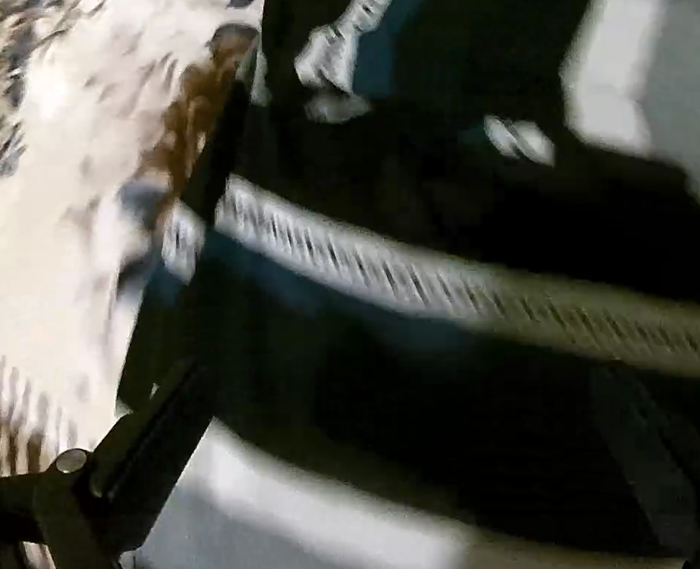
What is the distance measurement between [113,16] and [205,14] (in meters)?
0.11

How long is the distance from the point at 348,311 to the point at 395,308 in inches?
0.73

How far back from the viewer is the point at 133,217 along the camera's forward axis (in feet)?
0.75

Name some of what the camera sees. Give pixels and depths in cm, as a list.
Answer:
- small black garment [472, 23]: 17.4 cm
- floral bedsheet [65, 113]: 27.1 cm

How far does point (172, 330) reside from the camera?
0.20m

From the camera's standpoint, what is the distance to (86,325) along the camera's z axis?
0.752 ft

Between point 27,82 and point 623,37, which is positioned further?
point 27,82

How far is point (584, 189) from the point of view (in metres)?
0.15

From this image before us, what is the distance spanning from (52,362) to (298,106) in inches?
8.45

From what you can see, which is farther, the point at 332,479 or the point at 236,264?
the point at 236,264

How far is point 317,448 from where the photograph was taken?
0.17 meters

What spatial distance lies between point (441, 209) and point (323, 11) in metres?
0.12

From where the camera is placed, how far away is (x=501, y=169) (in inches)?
6.44

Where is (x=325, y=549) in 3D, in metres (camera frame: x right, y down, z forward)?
(-0.012, 0.105, 0.156)

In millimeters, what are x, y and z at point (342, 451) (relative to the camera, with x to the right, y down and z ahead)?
(-4, 64, 164)

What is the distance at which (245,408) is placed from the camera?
0.18 m

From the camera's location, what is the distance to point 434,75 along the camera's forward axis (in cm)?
17.7

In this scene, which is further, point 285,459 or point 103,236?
point 103,236
